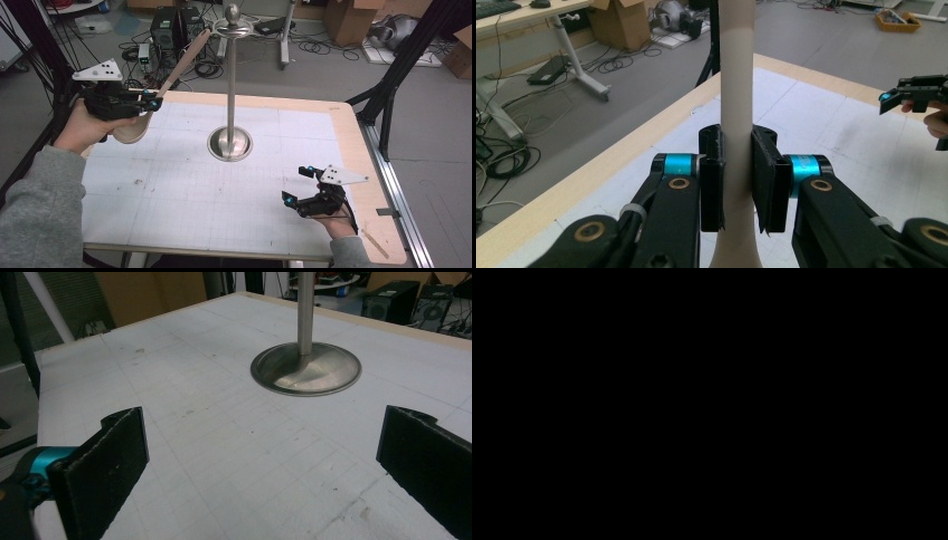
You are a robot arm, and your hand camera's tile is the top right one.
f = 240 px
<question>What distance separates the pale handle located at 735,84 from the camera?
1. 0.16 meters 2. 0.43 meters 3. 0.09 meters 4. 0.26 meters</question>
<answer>3.</answer>
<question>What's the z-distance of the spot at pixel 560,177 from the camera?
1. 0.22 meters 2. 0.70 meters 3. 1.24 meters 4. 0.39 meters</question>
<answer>3.</answer>
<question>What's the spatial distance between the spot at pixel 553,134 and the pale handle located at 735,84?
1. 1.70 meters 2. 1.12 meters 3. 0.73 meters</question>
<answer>1.</answer>
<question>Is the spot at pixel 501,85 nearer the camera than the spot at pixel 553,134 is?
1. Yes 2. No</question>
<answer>2.</answer>
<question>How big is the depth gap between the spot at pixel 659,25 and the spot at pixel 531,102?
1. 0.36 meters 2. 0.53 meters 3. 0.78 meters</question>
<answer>3.</answer>
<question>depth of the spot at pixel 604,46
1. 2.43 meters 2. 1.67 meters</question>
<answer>1.</answer>
